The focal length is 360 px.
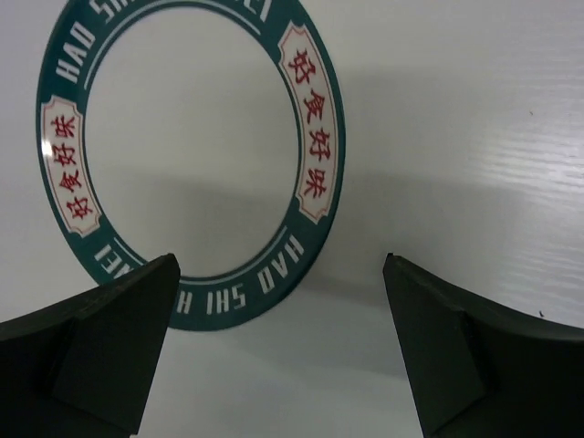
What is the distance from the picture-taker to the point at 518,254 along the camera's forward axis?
5.17 inches

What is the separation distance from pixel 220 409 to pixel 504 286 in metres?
0.164

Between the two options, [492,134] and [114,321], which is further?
[492,134]

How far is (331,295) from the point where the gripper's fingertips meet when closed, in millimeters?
32

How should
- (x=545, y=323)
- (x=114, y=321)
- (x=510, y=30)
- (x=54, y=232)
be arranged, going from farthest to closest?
(x=54, y=232)
(x=510, y=30)
(x=114, y=321)
(x=545, y=323)

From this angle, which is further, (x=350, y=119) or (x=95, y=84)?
(x=95, y=84)

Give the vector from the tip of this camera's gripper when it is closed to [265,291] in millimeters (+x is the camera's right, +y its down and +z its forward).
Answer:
(-7, 15, 19)

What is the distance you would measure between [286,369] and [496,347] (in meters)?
0.131

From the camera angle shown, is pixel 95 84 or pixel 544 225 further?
pixel 95 84

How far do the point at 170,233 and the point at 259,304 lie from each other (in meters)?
0.065

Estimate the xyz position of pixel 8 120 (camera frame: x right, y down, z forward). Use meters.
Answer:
(-0.191, -0.065, 0.236)

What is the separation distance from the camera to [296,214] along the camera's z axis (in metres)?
0.161

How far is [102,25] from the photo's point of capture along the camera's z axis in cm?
18.2

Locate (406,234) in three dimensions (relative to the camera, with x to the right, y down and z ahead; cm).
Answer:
(4.5, 0.6, 14.6)

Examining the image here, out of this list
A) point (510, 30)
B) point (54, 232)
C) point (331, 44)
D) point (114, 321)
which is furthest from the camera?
point (54, 232)

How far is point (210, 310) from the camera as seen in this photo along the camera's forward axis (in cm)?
18.4

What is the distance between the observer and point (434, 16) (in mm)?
129

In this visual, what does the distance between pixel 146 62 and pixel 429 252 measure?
16.3 centimetres

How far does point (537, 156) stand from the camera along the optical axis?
12.4 cm

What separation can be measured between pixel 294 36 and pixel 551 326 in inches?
5.12

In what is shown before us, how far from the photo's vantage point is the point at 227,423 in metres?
0.204

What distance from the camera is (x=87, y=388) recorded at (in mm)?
86

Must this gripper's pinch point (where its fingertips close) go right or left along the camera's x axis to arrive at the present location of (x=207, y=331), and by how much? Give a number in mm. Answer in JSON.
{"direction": "left", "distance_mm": 38}

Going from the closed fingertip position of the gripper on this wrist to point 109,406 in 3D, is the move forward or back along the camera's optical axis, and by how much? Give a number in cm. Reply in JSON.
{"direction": "back", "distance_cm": 5.3}

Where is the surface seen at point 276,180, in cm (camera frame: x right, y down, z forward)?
(-0.9, -1.8, 16.3)

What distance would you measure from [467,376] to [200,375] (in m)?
0.166

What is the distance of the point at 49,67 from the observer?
0.631 feet
